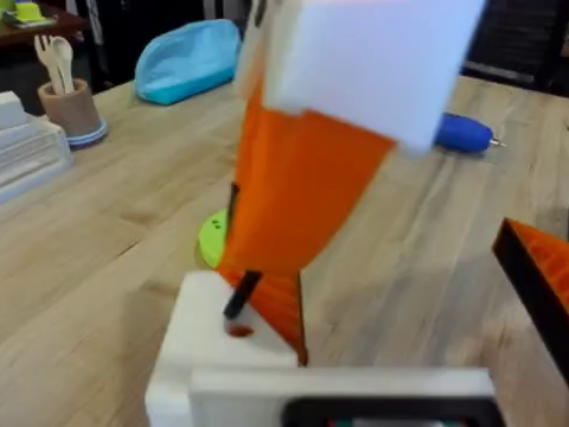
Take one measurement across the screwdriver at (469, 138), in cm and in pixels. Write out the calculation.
True size: about 4.4 cm
Edges: (467, 153), (474, 120)
Apparent size = sqrt((474 - 467)^2 + (153 - 120)^2) = 34 px
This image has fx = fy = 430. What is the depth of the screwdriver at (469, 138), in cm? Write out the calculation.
Distance = focal length * true size / apparent size = 430 * 4.4 / 34 = 55.6 cm
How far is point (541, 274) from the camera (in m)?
0.14
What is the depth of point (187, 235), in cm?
43.7
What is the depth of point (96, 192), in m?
0.49
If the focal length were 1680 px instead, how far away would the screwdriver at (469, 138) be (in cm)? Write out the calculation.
Distance = focal length * true size / apparent size = 1680 * 4.4 / 34 = 217.4 cm
